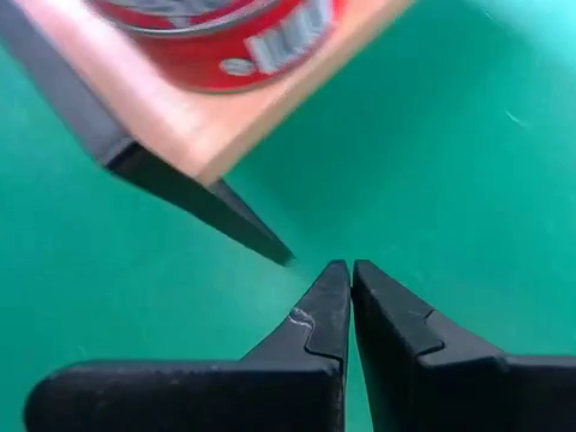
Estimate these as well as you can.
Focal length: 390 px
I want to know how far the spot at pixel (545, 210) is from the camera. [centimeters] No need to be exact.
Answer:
24 cm
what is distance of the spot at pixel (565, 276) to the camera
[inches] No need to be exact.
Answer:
9 in
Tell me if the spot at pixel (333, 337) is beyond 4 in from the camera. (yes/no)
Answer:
no
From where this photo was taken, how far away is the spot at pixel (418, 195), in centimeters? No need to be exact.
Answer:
26 cm
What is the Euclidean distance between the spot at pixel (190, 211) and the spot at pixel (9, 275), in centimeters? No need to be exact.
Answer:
26 cm
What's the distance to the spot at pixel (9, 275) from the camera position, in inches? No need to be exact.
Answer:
13 in
